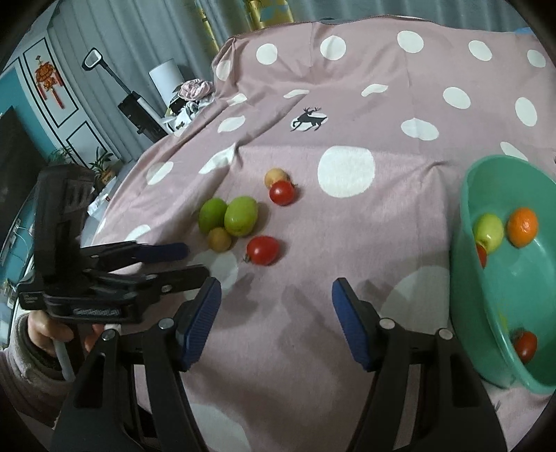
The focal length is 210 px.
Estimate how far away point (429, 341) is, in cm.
6.2
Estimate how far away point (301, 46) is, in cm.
40.7
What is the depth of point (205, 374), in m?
0.132
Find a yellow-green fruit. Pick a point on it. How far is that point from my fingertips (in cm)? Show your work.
Where the fingertips would meet: at (281, 285), depth ≈ 12.9 cm
Yellow-green fruit: at (219, 239), depth ≈ 21.8 cm
Forward = object depth − fingertip depth = 21.8 − 12.9 = 8.9 cm
Right of the fingertips ≈ -6.4 cm
Down from the fingertips ≈ -2.3 cm
Straight-line distance = √(forward² + right² + down²) = √(8.9² + (-6.4)² + (-2.3)²) = 11.2 cm
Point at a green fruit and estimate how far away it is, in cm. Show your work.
Location: (240, 218)
Edge pixels: (240, 196), (240, 236)
Size in pixels = 236 − 196 = 40 px
Real size ≈ 4.3 cm
Depth = focal length × real size / size in pixels = 210 × 4.3 / 40 = 22.6 cm
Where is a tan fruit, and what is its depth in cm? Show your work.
Location: (275, 175)
Edge pixels: (264, 181), (285, 172)
Size in pixels = √((285 − 264)² + (181 − 172)²) = 23 px
Real size ≈ 2.8 cm
Depth = focal length × real size / size in pixels = 210 × 2.8 / 23 = 25.6 cm
